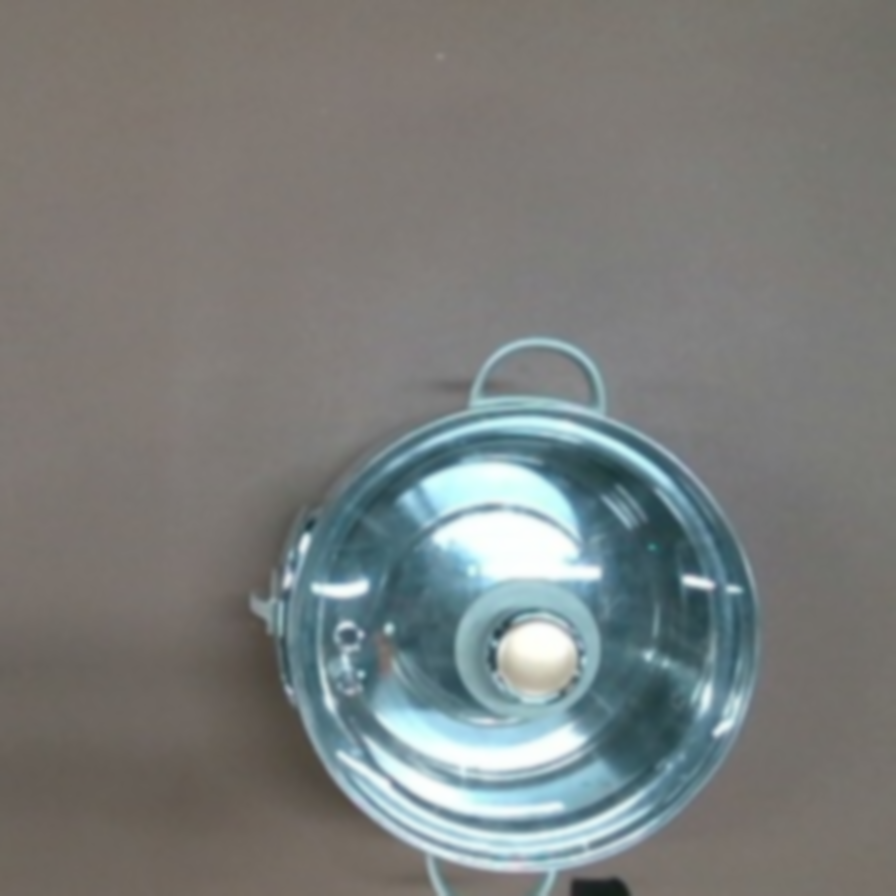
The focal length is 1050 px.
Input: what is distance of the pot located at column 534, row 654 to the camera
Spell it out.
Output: forty-nine centimetres
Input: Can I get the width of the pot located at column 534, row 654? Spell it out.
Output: twenty-four centimetres
